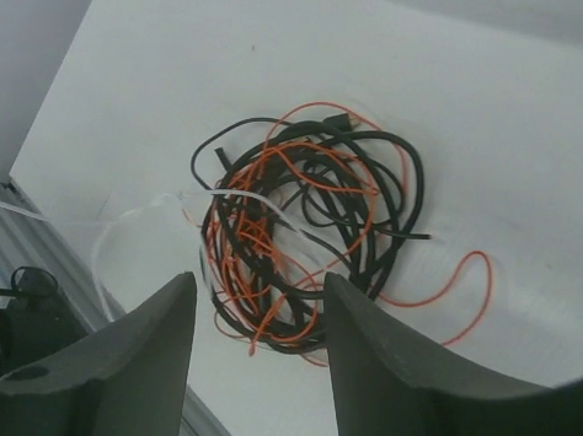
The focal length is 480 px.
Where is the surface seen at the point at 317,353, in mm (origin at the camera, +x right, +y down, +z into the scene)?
(18, 94, 332)

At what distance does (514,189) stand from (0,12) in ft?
2.008

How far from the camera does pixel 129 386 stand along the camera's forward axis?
0.077 m

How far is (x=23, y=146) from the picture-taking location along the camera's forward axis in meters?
0.606

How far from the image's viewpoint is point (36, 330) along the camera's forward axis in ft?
1.435

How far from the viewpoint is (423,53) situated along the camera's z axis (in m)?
0.344

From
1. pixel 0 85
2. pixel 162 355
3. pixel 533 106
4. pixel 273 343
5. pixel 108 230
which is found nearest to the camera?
pixel 162 355

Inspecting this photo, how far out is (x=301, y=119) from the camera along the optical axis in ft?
1.263

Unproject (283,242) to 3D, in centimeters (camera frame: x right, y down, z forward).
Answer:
(-0.6, 1.9, 36.8)

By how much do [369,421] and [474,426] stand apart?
45 mm

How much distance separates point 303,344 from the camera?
327mm

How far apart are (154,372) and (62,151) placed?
0.535 meters

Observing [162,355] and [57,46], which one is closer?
[162,355]

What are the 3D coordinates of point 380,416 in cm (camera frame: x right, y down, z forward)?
(1.5, 3.3, 8.0)

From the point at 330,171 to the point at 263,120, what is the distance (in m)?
0.085

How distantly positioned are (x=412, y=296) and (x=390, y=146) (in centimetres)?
10.4

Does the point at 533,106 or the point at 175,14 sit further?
the point at 175,14

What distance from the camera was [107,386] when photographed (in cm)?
6.7

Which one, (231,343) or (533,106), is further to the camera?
(231,343)

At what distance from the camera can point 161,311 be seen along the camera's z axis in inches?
4.23

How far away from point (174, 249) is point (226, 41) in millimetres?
200

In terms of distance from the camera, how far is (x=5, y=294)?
47.8 centimetres

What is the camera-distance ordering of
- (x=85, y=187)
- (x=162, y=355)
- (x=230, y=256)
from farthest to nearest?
(x=85, y=187) → (x=230, y=256) → (x=162, y=355)
